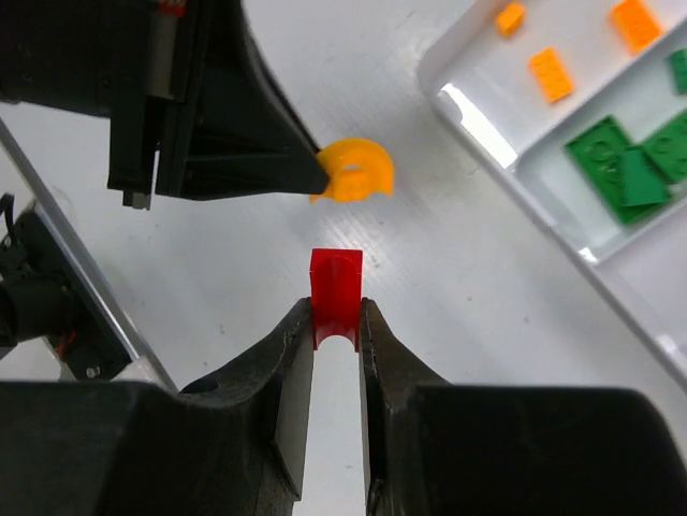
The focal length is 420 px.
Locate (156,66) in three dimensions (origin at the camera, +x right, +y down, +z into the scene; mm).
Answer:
(-64, -62, 136)

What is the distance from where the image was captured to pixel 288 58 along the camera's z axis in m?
0.34

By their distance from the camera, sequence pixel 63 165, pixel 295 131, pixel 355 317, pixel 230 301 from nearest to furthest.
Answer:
1. pixel 355 317
2. pixel 295 131
3. pixel 230 301
4. pixel 63 165

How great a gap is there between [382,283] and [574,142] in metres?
0.17

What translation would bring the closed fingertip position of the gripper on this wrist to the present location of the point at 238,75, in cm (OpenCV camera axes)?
(-3.8, -8.7, 1.2)

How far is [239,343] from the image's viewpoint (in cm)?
38.4

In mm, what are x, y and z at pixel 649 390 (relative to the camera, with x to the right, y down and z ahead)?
(200, 90, 279)

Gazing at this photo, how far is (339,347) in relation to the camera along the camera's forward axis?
9.7cm

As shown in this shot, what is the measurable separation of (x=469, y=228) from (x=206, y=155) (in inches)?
7.80

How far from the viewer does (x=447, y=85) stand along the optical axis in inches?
11.89

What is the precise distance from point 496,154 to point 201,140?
0.20 meters

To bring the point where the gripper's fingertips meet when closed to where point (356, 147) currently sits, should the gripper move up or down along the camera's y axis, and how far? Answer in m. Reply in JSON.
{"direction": "up", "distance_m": 0.074}

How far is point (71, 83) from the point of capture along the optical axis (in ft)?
0.45

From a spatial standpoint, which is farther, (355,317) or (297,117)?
(297,117)

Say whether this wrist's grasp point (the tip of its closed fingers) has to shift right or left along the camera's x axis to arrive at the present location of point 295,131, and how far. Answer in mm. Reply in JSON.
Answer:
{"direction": "left", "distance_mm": 20}

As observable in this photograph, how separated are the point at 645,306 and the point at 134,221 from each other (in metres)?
0.43

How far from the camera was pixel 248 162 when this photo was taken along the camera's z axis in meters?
0.20

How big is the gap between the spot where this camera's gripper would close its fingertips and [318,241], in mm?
203

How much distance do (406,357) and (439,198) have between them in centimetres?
23.8

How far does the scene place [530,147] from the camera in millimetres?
284

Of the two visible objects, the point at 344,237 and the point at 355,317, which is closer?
the point at 355,317

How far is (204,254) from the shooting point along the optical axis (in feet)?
1.27

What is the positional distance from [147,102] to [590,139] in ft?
0.83

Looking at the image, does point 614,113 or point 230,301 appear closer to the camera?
point 614,113

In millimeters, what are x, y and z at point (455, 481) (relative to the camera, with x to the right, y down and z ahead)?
(7, 16, 29)

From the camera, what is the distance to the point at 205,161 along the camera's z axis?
0.617 feet

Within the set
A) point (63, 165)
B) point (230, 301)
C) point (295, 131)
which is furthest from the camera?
point (63, 165)
